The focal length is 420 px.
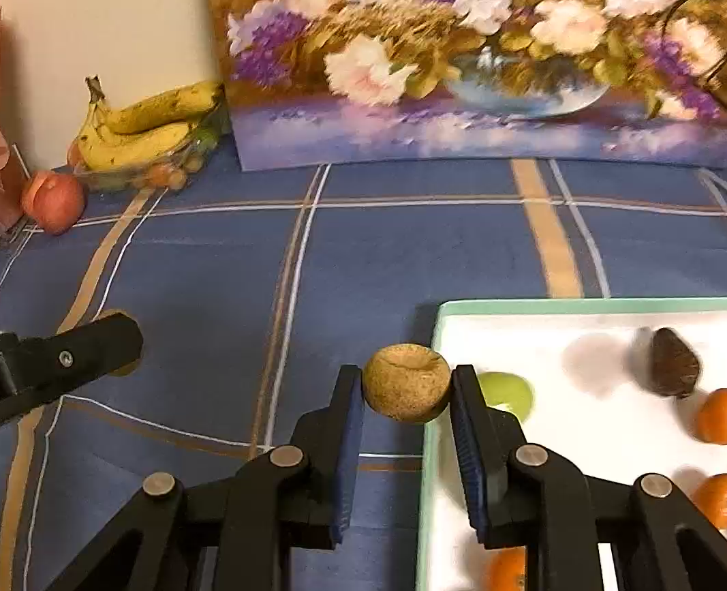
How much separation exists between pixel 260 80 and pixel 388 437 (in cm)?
35.1

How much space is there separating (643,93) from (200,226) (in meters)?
0.477

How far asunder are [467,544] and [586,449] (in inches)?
3.59

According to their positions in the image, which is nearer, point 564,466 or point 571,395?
point 564,466

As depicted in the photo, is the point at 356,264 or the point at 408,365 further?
the point at 356,264

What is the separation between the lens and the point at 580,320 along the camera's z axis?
26.0cm

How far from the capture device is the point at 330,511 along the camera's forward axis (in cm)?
7.2

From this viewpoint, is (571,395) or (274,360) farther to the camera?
(274,360)

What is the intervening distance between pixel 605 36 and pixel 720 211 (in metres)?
0.222

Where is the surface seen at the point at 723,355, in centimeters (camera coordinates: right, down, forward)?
(26.9, 5.1, 22.7)

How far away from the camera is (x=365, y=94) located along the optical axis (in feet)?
1.232

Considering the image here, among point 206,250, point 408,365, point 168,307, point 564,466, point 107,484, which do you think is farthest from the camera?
point 206,250

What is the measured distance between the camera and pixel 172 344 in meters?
0.307

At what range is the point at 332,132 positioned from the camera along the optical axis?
0.405 m

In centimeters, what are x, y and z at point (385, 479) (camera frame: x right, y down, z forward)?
(1.1, 10.9, 23.0)

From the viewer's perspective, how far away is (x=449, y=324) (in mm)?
274

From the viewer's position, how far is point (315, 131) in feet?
1.336

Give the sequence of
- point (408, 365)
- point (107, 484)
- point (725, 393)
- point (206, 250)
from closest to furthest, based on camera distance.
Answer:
point (408, 365), point (725, 393), point (107, 484), point (206, 250)

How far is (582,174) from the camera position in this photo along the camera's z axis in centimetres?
37.1

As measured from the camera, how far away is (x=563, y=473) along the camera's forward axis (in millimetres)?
71

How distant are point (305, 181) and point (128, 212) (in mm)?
223

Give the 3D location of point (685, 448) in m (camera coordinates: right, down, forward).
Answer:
(0.204, 0.104, 0.197)

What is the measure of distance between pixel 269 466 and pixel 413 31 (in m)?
0.379
